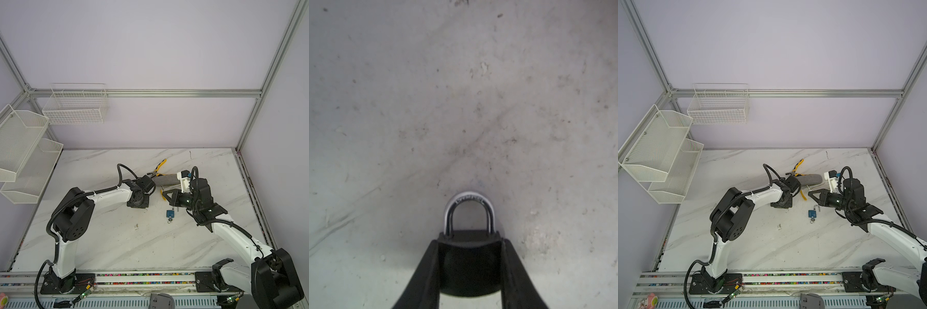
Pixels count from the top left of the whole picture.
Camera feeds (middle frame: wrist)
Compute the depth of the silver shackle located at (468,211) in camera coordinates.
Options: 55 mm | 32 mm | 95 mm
95 mm
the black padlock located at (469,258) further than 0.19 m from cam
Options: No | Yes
No
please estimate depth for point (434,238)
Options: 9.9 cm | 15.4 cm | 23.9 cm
9.9 cm
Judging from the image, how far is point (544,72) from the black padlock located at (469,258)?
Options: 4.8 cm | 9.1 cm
9.1 cm
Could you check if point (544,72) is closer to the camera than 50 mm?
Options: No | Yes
No
